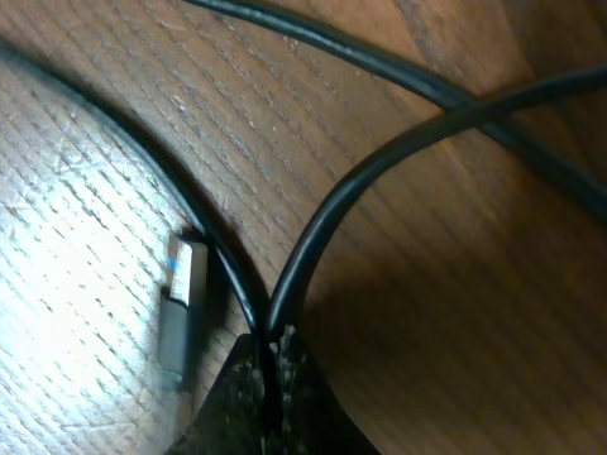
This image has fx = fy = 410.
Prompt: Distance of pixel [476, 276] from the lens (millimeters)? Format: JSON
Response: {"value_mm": 95}

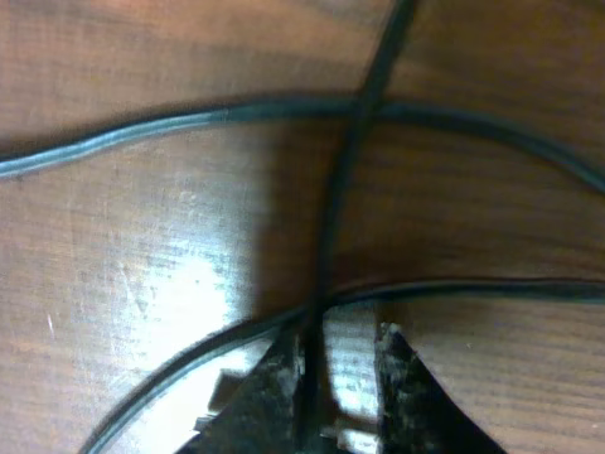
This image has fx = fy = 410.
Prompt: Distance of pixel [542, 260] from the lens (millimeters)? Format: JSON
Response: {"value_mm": 93}

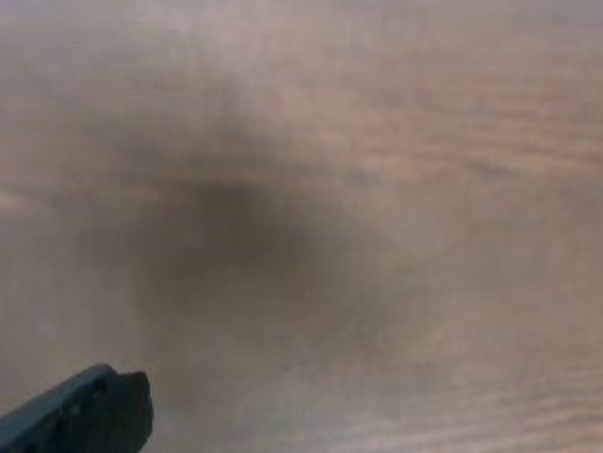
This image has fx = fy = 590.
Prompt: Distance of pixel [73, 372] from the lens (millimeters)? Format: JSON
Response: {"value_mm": 300}

